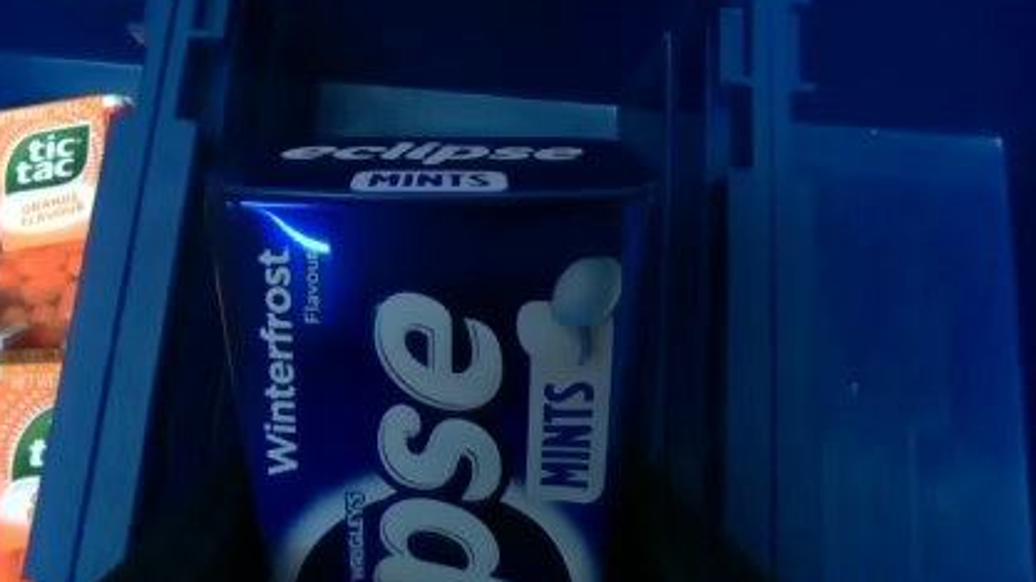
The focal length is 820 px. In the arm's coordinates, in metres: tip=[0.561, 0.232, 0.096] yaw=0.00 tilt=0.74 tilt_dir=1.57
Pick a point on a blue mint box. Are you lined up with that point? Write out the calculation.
Blue mint box: at (440, 401)
Spot straight below the gripper: (460, 434)
Error right in the image ≈ -0.002 m
Error up in the image ≈ 0.004 m
Image right, in the arm's axes = (cos(yaw), sin(yaw)) = (cos(0.00), sin(0.00)) = (1.000, 0.000)
Image up, in the arm's axes = (-sin(yaw), cos(yaw)) = (0.000, 1.000)
Move = error right × image right + error up × image up = -0.002 × (1.000, 0.000) + 0.004 × (0.000, 1.000) = (-0.002, 0.004) m
Goal = tip + move = (0.561, 0.232) + (-0.002, 0.004) = (0.559, 0.236) m
Distance to move = √((-0.002)² + 0.004²) = 0.004 m
Lined up (within 0.02 m)? 0.004 < 0.02, so yes
